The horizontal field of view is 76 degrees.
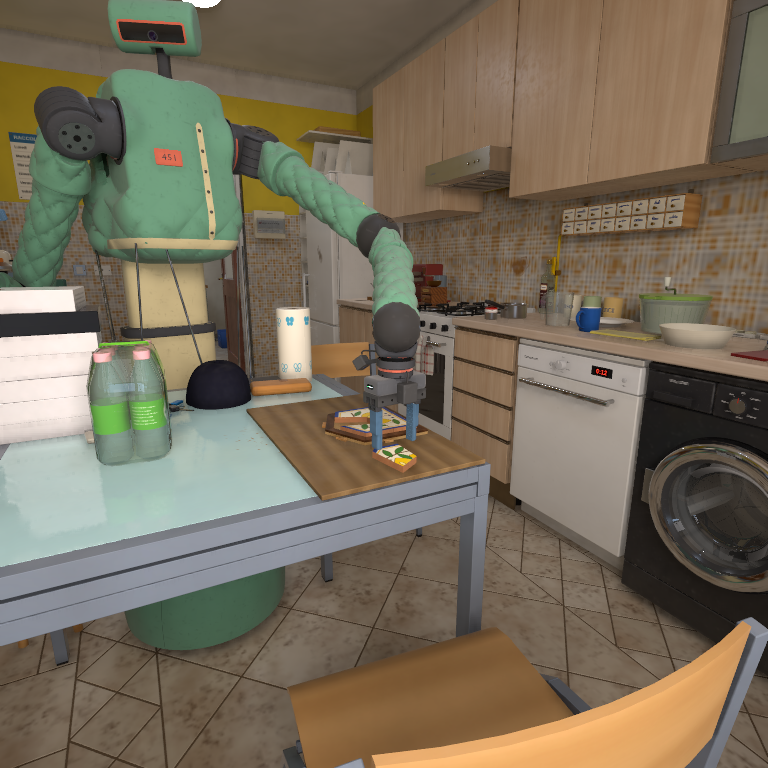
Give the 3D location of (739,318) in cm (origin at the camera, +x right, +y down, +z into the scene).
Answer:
(140.7, -25.9, 193.2)

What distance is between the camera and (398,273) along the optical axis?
976 mm

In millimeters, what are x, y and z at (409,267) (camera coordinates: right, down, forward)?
(56, -255, 1066)

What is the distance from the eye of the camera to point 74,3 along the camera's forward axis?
10.122 ft

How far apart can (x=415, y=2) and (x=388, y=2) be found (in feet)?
0.558

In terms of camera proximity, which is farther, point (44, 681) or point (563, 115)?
point (563, 115)

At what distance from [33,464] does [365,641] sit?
1.096 meters

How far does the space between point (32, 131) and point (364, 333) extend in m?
2.867

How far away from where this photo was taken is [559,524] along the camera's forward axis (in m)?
2.167

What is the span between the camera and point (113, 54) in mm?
3717

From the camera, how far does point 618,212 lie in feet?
7.300

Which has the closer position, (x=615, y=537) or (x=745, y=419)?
(x=745, y=419)

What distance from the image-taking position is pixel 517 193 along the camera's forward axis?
2.463 m

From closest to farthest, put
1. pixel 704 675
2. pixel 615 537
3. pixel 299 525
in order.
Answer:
pixel 704 675 < pixel 299 525 < pixel 615 537

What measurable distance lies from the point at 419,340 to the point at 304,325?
4.345 feet

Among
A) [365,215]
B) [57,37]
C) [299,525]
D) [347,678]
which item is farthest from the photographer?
[57,37]

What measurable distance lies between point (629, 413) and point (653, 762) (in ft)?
4.578

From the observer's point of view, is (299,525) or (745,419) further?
(745,419)

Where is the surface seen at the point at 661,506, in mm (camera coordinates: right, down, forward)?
(902, 398, 1586)

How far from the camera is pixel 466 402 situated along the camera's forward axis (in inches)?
99.22

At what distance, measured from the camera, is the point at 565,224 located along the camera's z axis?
98.22 inches

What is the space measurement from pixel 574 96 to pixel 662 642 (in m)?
2.134

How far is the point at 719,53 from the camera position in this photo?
62.90 inches
